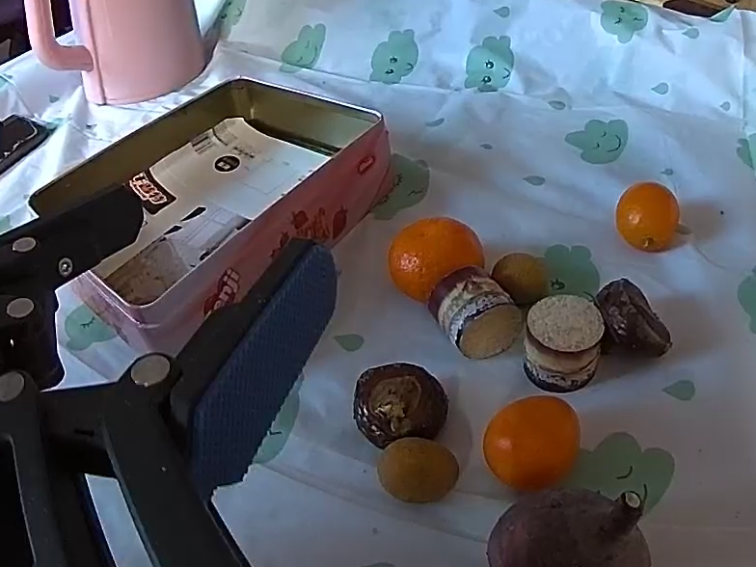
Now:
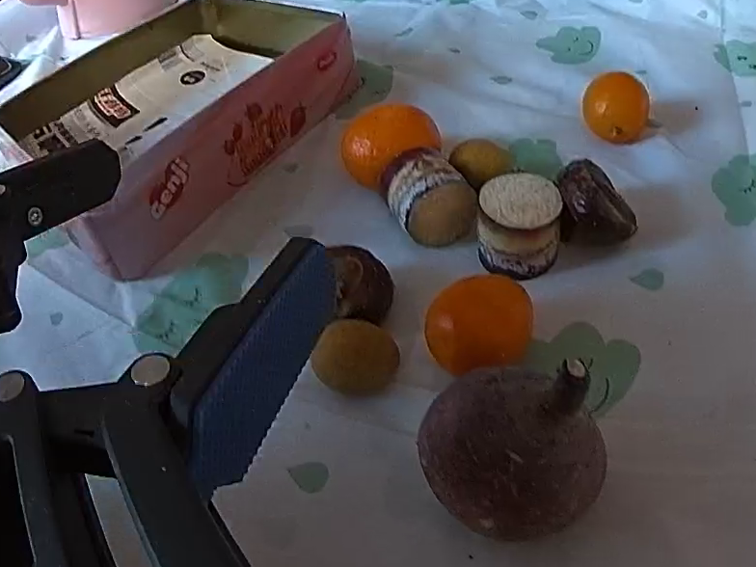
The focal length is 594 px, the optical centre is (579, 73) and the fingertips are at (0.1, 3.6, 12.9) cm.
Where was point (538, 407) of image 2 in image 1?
[598, 529]
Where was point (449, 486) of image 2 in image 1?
out of view
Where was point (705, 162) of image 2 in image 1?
[730, 271]
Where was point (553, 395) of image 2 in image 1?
[611, 521]
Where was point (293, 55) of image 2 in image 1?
[335, 161]
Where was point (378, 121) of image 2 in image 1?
[424, 237]
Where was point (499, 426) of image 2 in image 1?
[565, 546]
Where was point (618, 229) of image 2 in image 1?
[654, 347]
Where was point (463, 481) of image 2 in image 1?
out of view
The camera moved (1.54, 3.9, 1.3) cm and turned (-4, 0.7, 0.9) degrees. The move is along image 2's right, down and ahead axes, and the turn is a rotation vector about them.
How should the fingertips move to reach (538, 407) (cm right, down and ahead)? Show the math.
Same point in image 1: (598, 529)
Lens distortion: too large to triangulate
Estimated depth: about 12.7 cm
Right of the camera: about -1.0 cm
Down from the camera: about 8.1 cm
Offset = (right, down, depth) - fingertips = (-1.0, 8.1, 12.7) - (0.1, 3.6, 12.9) = (-1.1, 4.5, -0.2) cm
Would the fingertips close on that exact spot? no
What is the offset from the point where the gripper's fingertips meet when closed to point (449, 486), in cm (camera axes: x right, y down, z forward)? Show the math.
Same point in image 1: out of view, so can't triangulate
Estimated depth: about 11.4 cm
Right of the camera: about -3.1 cm
Down from the camera: about 9.9 cm
Offset = (right, down, depth) - fingertips = (-3.1, 9.9, 11.4) - (0.1, 3.6, 12.9) = (-3.2, 6.3, -1.5) cm
Would the fingertips close on that exact spot? no
